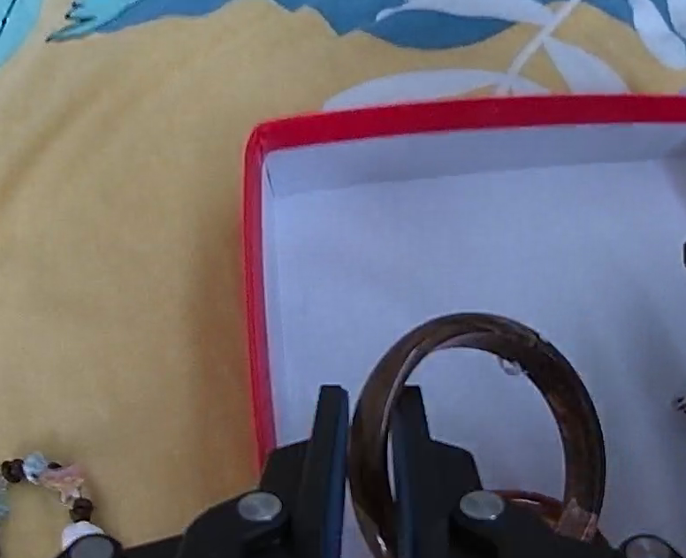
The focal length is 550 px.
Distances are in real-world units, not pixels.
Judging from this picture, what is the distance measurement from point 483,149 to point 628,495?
0.447ft

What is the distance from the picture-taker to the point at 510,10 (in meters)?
0.253

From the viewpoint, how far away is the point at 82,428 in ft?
0.561

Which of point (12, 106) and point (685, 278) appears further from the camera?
point (12, 106)

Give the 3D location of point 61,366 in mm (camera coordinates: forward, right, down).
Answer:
(183, -105, 33)

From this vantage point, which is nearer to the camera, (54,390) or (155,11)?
(54,390)

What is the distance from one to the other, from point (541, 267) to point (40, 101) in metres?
0.265

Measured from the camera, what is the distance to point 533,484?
0.153 meters

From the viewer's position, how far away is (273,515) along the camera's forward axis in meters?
0.076

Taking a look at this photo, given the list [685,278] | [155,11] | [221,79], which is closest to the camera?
[685,278]

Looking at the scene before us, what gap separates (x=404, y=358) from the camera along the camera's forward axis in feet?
0.410

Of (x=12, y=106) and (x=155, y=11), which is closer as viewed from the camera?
(x=12, y=106)

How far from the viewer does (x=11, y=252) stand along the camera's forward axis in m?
0.209

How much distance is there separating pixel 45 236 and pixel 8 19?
0.759ft

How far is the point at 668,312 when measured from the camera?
17.8cm

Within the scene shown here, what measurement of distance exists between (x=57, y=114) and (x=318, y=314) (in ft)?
0.598

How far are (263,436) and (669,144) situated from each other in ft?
0.656

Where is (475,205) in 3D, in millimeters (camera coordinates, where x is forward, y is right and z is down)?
(204, 51, -28)

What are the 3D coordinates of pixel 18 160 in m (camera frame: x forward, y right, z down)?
(0.234, -0.164, -0.058)

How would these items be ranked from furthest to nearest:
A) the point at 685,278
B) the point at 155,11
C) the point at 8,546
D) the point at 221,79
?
the point at 155,11 > the point at 221,79 > the point at 685,278 > the point at 8,546

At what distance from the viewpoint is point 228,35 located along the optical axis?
262 millimetres

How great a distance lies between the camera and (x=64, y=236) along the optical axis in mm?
210
